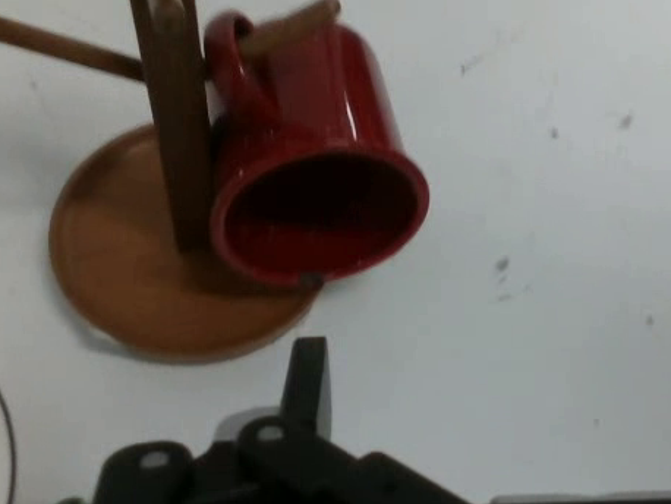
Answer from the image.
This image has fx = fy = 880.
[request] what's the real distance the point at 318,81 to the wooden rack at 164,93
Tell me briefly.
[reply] Roughly 66 mm in a straight line.
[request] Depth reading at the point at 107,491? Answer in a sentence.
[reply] The camera is 124 mm from the point at 107,491.
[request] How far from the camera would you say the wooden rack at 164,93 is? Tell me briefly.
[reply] Looks like 350 mm.
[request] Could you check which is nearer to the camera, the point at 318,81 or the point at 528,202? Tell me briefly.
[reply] The point at 318,81, by the look of it.
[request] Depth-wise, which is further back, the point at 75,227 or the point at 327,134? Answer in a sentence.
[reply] I'd go with the point at 75,227.
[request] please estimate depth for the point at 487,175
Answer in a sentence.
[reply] The camera is 509 mm from the point at 487,175.
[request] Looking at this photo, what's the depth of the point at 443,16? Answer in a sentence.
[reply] It's 566 mm away.
